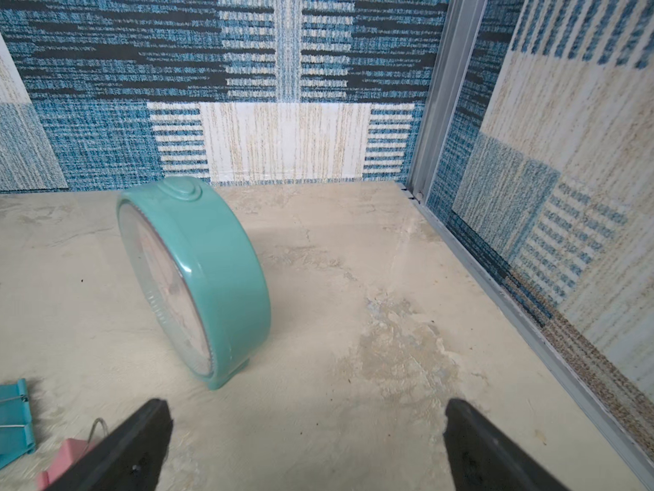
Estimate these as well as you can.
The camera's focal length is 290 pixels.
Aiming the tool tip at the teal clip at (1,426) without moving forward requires 18.8 centimeters left and 7.8 centimeters down.
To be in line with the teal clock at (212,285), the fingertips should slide 4.8 centimeters left.
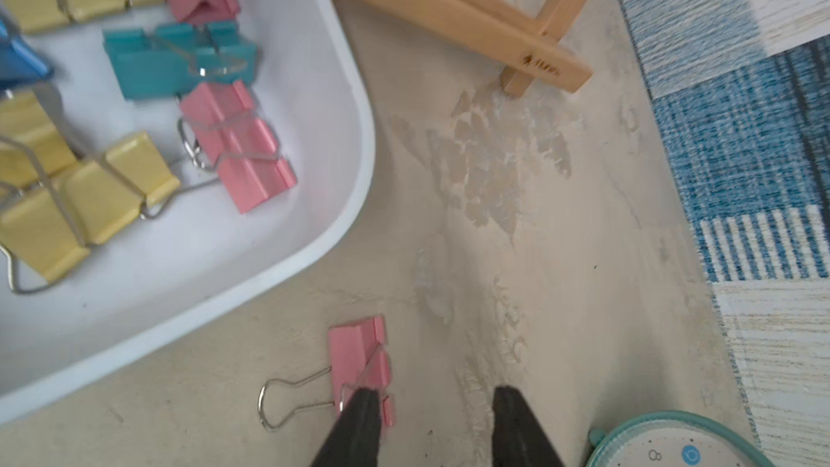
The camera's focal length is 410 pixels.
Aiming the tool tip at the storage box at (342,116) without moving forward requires 4.2 centimeters left and 3.3 centimeters up.
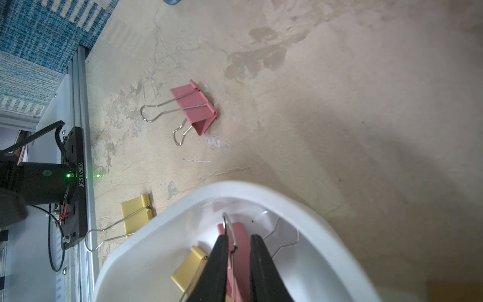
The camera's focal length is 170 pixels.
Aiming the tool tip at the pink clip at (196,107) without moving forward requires 4.0 centimeters left and 5.0 centimeters up.
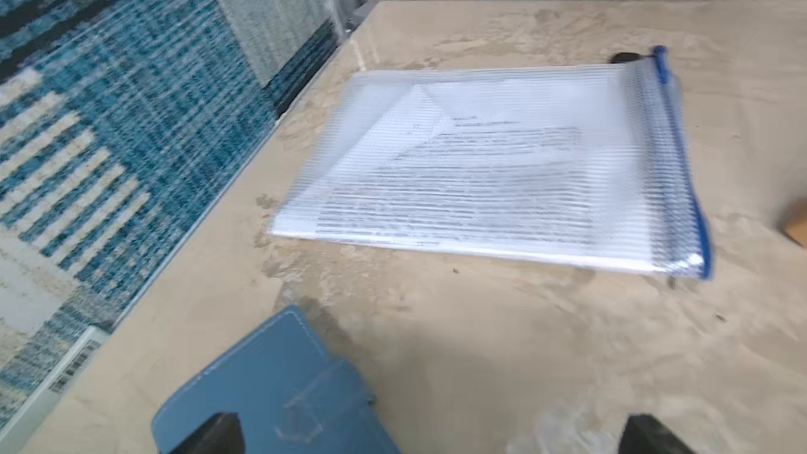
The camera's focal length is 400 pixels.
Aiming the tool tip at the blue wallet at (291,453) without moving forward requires 5.4 centimeters left and 5.7 centimeters down.
